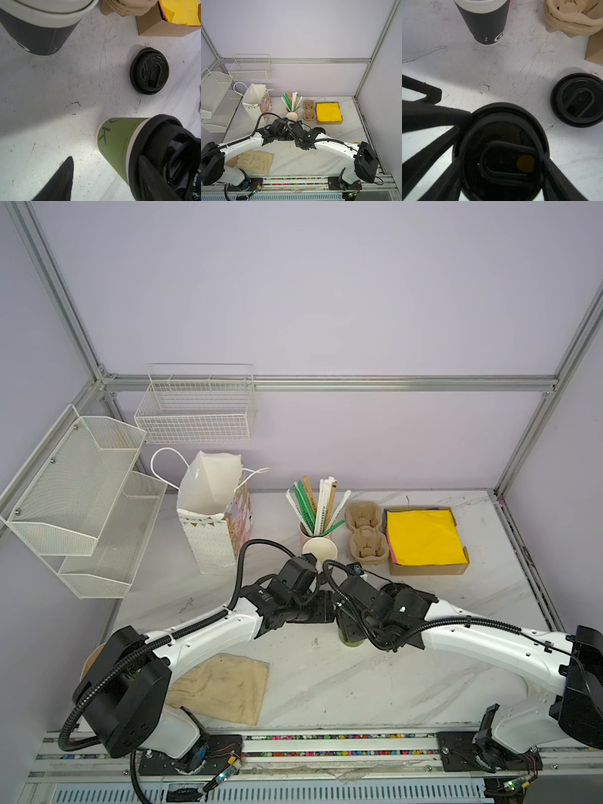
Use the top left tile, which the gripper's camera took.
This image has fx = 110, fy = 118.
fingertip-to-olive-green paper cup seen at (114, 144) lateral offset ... right by 8 millimeters
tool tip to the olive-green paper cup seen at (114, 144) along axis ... 35 millimeters
